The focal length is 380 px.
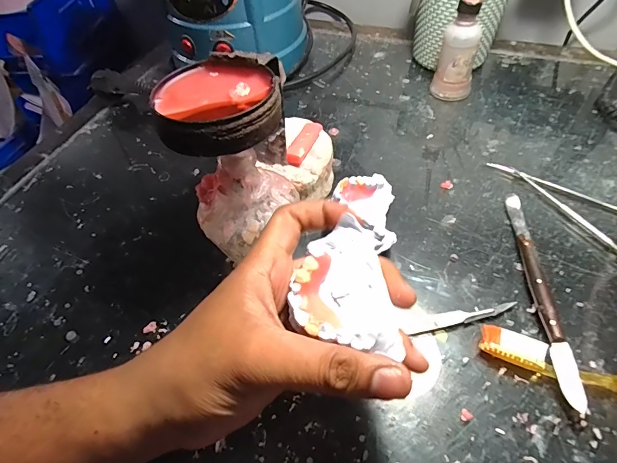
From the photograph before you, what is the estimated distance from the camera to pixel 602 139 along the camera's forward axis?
38.0 centimetres

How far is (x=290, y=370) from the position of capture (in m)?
0.157

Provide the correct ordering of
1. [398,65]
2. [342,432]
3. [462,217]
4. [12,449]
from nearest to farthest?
1. [12,449]
2. [342,432]
3. [462,217]
4. [398,65]

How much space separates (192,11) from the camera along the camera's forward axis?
0.399 m

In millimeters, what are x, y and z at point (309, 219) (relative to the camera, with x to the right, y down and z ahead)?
(0, -7, 224)

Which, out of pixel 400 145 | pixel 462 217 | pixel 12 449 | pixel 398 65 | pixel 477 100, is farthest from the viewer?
pixel 398 65

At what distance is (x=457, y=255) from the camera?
0.302m

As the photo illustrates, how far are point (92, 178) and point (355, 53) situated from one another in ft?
1.179

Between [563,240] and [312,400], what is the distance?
23.4 cm

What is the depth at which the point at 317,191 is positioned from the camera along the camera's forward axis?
326 millimetres

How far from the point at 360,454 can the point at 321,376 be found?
0.099 metres

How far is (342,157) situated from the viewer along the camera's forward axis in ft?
1.248

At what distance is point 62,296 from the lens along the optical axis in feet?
0.968

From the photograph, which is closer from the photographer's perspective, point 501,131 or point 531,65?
point 501,131

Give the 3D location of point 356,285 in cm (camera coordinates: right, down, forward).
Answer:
(2.4, 2.8, 19.5)

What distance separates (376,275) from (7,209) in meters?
0.364

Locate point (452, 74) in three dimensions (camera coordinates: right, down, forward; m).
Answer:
(0.153, -0.168, 0.407)

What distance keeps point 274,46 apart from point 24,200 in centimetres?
31.0

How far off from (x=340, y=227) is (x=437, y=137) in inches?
9.42

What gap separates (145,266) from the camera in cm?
30.7

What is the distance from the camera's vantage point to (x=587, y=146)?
0.375 m

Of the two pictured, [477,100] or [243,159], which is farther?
[477,100]

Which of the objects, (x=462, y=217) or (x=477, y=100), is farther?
(x=477, y=100)
